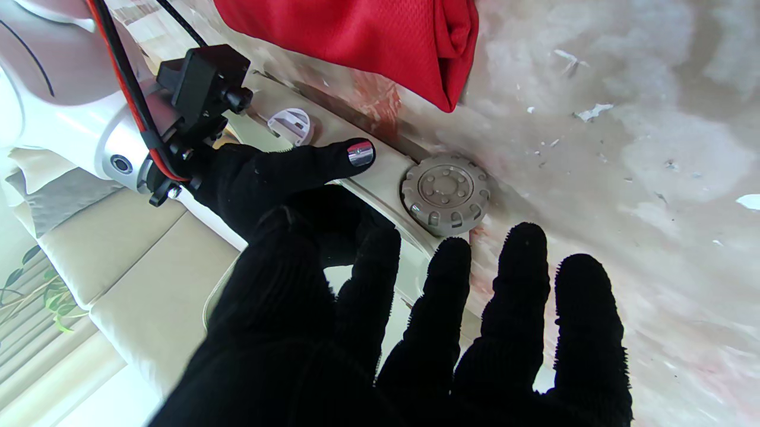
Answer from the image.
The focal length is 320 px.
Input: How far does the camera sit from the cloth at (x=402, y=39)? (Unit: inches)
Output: It's roughly 5.7in from the lens.
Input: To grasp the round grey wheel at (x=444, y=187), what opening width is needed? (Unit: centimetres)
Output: Something like 5.3cm.
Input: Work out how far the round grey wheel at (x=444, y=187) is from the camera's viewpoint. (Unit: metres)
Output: Looks like 0.205m.
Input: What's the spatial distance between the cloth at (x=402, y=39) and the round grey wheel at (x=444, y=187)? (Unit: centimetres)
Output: About 9.1cm.
